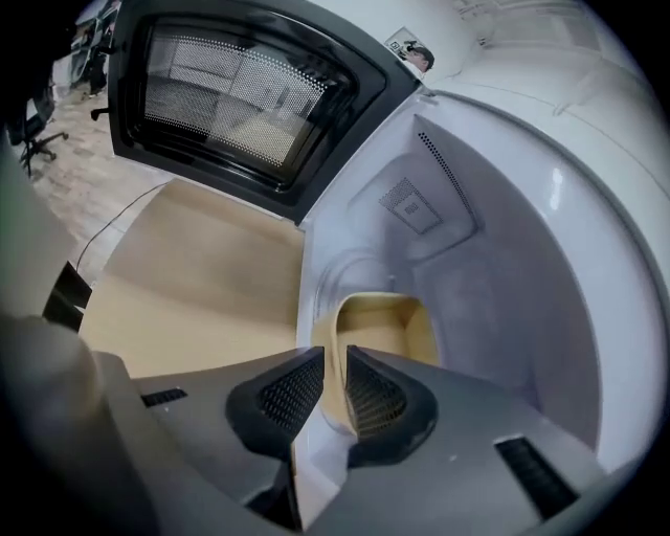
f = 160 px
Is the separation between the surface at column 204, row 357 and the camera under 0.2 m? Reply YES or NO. YES
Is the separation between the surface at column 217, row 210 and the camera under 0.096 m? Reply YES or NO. NO
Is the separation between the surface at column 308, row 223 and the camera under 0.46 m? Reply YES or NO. YES
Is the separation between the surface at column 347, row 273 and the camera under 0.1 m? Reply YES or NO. NO
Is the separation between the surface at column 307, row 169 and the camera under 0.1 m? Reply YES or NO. NO
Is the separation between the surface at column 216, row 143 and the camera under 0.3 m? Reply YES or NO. YES
